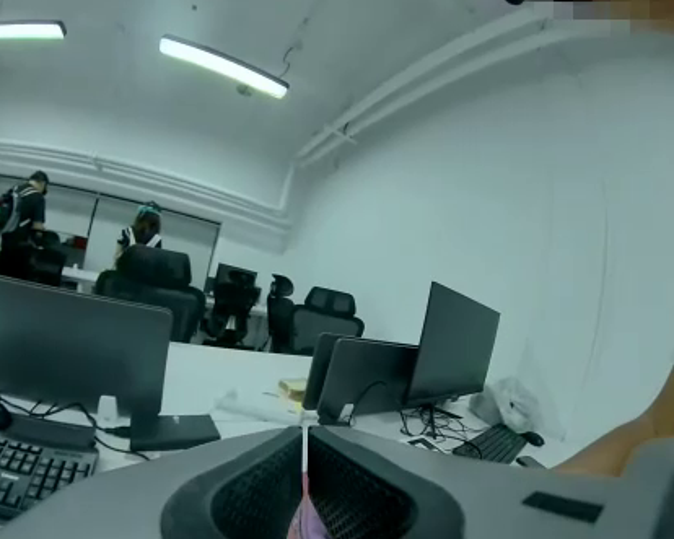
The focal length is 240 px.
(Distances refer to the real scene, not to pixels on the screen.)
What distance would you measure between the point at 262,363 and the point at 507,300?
4.303ft

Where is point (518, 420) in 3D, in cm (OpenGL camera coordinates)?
(74.9, -56.7, -77.1)

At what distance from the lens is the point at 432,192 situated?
73.30 inches

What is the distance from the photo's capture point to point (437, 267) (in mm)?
1673

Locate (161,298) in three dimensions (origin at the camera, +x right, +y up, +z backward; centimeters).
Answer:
(-81.2, -11.7, -97.0)

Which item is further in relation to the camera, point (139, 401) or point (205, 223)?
point (205, 223)

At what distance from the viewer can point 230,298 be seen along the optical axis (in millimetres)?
2542

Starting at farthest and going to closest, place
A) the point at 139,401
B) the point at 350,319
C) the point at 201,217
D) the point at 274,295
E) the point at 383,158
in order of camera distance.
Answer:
the point at 201,217, the point at 383,158, the point at 274,295, the point at 350,319, the point at 139,401

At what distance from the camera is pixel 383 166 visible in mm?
2416

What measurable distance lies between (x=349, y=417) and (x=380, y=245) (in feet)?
5.59

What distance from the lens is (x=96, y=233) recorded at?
2.47 metres

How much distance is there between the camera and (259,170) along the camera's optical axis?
314.1 centimetres

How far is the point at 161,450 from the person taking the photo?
31.2 centimetres

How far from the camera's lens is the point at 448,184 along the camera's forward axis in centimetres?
175.7

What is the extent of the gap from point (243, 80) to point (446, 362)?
2582mm

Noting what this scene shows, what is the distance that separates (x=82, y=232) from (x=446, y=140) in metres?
4.30

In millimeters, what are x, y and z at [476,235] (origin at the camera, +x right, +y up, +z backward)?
(878, 231, -1497)

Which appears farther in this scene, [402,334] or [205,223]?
[205,223]

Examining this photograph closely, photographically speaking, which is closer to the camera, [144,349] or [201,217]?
[144,349]

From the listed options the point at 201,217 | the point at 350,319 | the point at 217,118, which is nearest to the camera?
the point at 350,319

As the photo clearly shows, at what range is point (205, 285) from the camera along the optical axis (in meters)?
3.20

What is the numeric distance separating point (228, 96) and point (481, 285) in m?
3.34

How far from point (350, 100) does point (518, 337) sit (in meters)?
2.79
